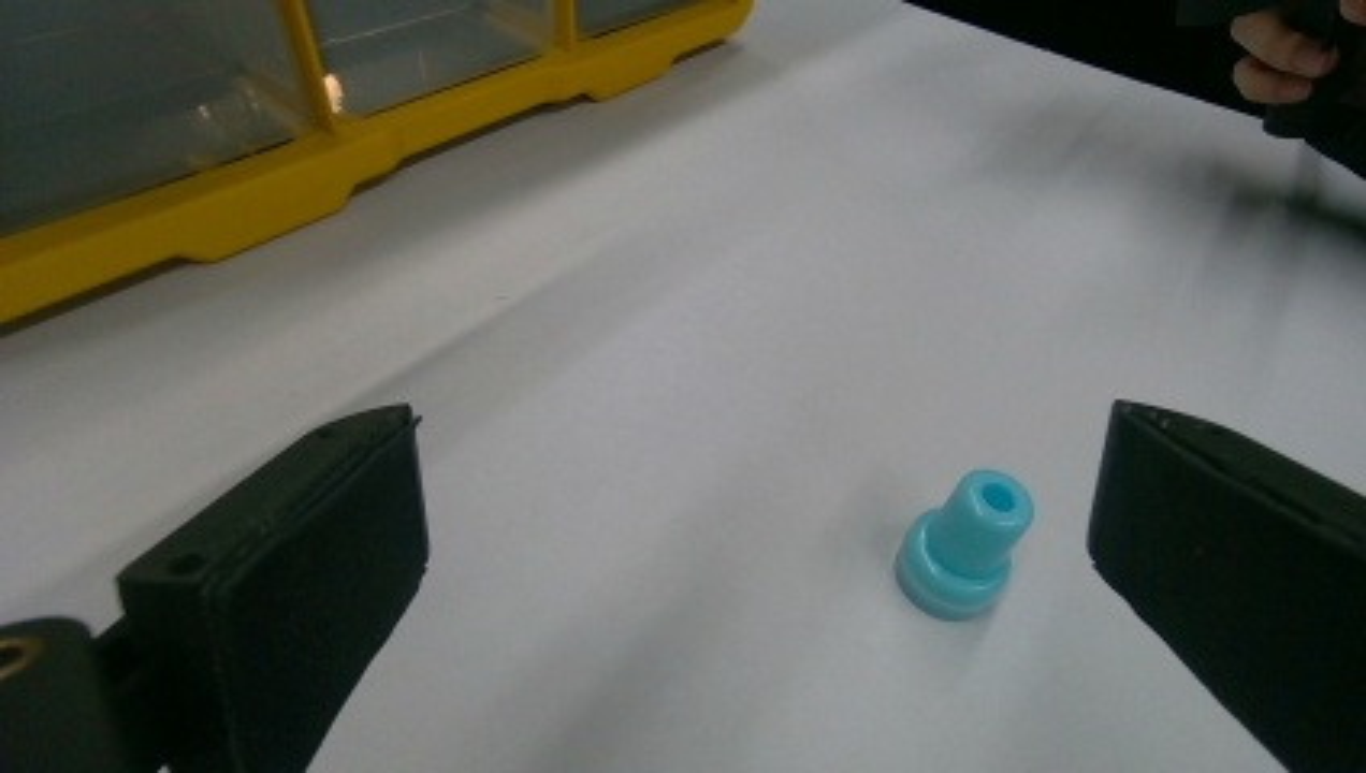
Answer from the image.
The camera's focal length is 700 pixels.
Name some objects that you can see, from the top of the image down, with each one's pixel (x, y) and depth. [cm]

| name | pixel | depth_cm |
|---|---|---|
| yellow storage box | [136, 136] | 21.5 |
| light blue plastic part | [955, 562] | 16.6 |

